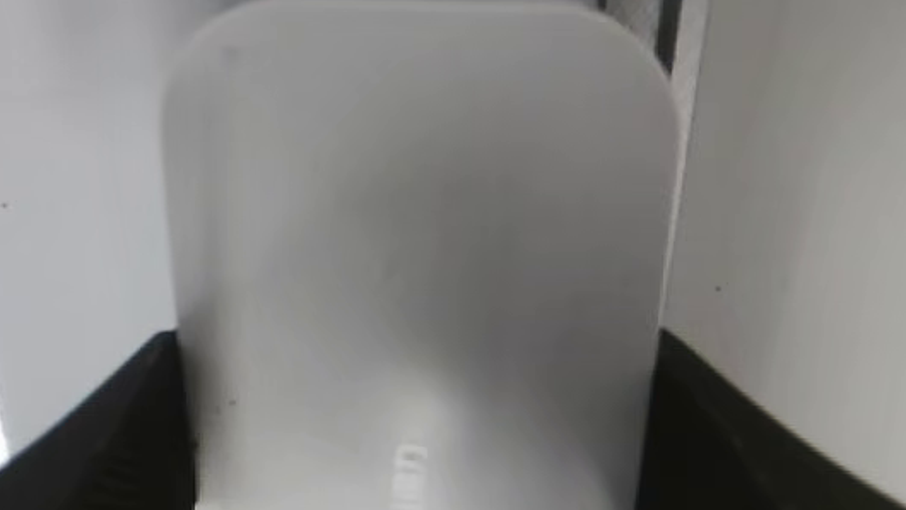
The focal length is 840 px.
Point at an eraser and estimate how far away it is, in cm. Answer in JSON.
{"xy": [414, 173], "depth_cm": 10.4}
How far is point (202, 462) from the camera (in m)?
0.112
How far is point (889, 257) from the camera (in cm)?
16.9
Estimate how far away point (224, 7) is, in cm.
15.1
